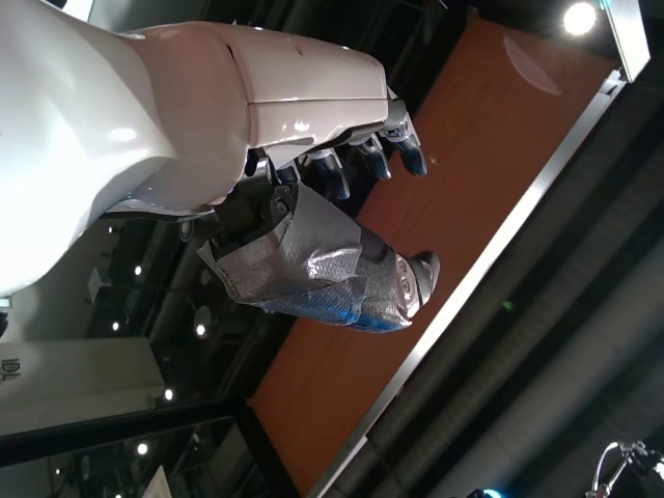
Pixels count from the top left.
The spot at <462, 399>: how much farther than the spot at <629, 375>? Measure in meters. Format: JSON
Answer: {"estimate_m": 0.59}
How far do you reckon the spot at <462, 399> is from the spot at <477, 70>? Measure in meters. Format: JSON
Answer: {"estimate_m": 2.68}
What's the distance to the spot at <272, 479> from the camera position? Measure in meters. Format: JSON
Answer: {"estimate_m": 0.80}
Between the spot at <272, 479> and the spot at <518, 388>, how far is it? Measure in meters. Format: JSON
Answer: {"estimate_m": 2.28}
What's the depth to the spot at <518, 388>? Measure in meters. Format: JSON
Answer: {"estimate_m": 2.64}
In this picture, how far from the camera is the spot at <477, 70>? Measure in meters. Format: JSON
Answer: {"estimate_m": 0.64}
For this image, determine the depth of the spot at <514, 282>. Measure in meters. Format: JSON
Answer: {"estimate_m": 2.74}
